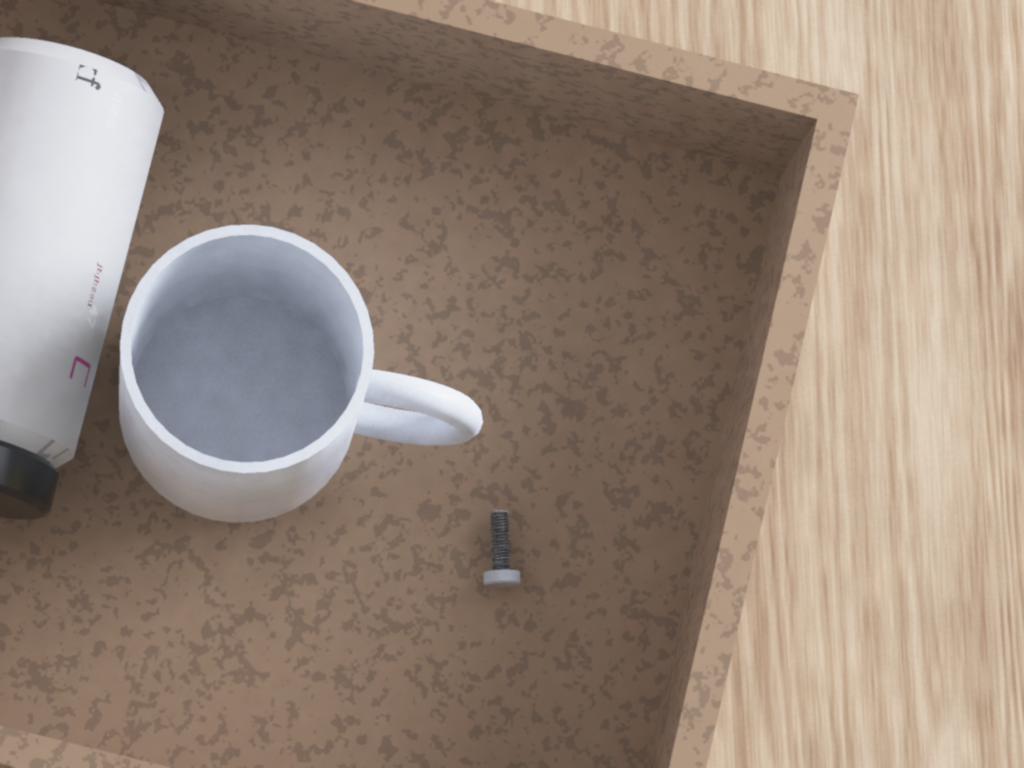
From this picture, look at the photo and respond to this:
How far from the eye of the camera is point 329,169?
1.40m

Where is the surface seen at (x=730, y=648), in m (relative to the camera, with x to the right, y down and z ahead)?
(0.065, 0.078, 1.306)

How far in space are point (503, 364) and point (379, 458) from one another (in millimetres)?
50

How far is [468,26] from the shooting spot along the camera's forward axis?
1336 millimetres

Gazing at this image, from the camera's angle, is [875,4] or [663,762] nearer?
[663,762]

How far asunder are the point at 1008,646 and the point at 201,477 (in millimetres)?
269

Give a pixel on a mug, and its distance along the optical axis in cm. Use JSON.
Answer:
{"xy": [261, 376], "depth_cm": 137.8}

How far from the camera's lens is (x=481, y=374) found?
54.68 inches

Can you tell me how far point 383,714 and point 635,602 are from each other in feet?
0.28

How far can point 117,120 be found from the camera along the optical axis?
1.33 m

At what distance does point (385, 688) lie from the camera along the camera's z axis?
136.7 centimetres

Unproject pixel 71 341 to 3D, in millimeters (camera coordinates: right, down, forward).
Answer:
(-132, -13, 1324)

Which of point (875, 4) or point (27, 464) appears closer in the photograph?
point (27, 464)

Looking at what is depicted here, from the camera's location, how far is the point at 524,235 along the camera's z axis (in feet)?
4.59

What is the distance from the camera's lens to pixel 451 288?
4.572ft

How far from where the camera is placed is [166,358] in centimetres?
137.7

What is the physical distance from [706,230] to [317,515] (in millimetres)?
155

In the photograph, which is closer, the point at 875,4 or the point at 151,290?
the point at 151,290
